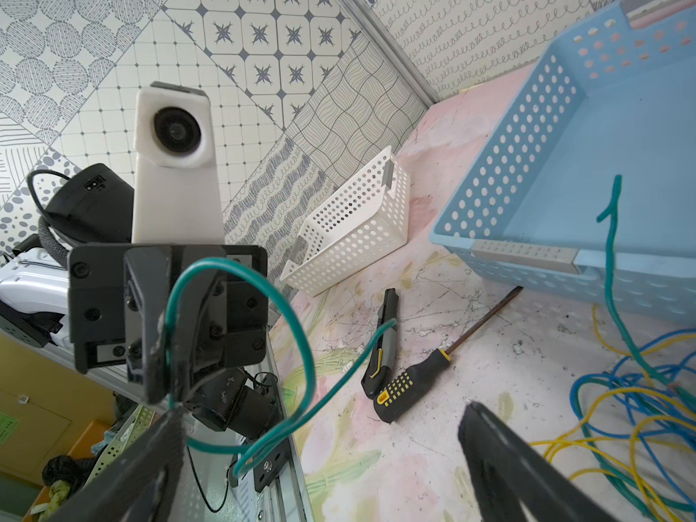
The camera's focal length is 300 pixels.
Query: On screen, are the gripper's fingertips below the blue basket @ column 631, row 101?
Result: Yes.
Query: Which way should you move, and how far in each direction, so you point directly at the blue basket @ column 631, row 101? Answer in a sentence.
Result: Move the gripper 32.9 cm to the right and 8.2 cm up.
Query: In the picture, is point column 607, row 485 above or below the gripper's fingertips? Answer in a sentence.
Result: Point column 607, row 485 appears below the gripper's fingertips in the picture.
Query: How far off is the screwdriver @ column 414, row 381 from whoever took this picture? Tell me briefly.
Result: Depth: 30.0 cm.
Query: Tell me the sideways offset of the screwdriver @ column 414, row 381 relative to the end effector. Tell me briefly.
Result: Probably 9.3 cm to the right.
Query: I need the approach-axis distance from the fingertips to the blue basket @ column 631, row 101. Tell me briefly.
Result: Something like 28.9 cm.
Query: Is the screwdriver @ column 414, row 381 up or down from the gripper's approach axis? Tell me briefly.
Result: It's down.
